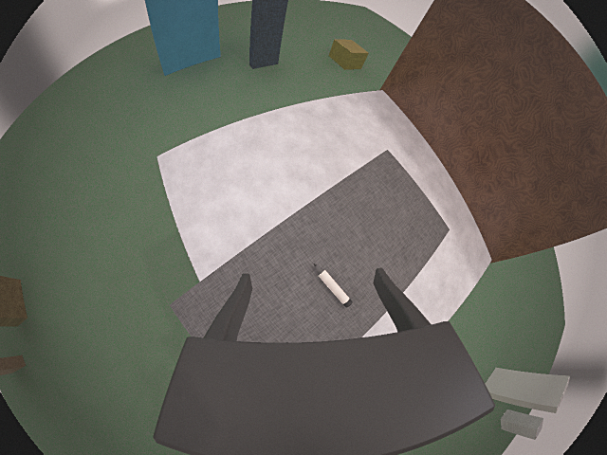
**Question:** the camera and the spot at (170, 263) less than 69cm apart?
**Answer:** No

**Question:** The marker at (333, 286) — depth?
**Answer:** 40.8cm

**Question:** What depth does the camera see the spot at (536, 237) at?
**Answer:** 36.1cm

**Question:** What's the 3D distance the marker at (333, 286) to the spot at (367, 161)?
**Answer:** 33.6cm

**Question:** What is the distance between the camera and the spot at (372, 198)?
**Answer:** 50.3cm

